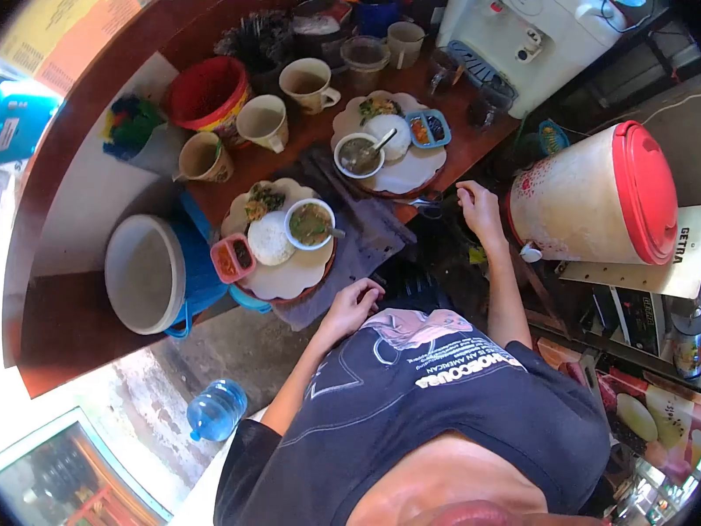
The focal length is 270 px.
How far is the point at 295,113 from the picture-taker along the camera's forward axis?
0.540 metres

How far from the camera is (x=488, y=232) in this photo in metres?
0.387

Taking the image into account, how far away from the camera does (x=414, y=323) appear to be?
1.339ft

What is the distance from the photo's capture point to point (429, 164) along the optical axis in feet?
1.661

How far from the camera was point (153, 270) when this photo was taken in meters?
0.604

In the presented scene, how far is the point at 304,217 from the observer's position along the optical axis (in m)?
0.491

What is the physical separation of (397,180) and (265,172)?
28.5 cm

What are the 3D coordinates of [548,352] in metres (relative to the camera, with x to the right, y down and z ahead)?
(0.728, 0.322, 0.756)

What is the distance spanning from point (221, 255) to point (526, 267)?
0.768m

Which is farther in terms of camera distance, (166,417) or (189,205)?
(166,417)

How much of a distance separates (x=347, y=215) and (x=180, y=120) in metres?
0.381

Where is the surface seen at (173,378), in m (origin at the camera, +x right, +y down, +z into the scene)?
(-1.128, 0.732, 1.335)

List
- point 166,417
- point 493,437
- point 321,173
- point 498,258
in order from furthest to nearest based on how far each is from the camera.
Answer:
point 166,417 → point 321,173 → point 498,258 → point 493,437

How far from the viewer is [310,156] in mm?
532

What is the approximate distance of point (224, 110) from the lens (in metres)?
0.382

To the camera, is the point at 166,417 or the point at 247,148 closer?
the point at 247,148

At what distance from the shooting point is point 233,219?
512 mm

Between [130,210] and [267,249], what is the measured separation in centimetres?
47.9

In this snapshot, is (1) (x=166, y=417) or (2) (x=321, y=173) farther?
(1) (x=166, y=417)

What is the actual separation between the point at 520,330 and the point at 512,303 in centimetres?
4.6

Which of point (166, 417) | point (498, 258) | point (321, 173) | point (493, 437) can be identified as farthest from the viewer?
point (166, 417)

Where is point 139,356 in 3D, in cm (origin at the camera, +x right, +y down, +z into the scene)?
(-126.4, 55.5, 117.9)

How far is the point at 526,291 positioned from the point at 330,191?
648 millimetres
